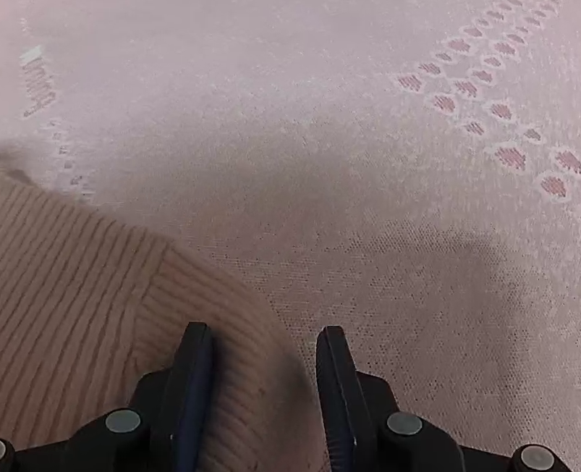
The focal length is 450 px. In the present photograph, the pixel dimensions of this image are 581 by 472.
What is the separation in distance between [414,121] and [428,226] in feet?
0.239

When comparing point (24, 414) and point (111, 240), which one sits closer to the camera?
point (24, 414)

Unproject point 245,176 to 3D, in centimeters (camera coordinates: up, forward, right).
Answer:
(2.7, 20.1, -2.0)

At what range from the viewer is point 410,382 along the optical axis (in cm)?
14.0

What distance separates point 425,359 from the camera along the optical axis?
14.5 centimetres

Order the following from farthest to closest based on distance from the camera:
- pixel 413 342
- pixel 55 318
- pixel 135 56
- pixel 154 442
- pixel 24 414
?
pixel 135 56, pixel 413 342, pixel 55 318, pixel 24 414, pixel 154 442

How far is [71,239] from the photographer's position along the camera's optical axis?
152 millimetres

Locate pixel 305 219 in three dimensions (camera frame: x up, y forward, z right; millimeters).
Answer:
(7, 185, 6)

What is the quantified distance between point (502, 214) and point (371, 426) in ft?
0.451

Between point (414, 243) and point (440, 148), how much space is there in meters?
0.064

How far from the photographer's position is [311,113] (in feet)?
0.759

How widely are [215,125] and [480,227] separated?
0.140 m

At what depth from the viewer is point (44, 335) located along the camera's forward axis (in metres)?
0.123

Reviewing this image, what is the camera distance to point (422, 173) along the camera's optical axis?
20.0cm

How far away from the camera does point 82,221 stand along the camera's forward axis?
15.9cm

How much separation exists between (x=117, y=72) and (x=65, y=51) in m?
0.085

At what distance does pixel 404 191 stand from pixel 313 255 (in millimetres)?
53

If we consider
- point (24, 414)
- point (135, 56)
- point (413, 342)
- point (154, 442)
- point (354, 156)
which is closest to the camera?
point (154, 442)

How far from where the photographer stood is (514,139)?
215 millimetres

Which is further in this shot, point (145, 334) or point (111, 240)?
point (111, 240)

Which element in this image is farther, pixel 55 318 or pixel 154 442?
pixel 55 318

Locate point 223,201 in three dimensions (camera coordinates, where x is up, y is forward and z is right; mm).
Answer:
(15, 192, -29)

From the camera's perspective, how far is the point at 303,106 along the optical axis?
23.6cm
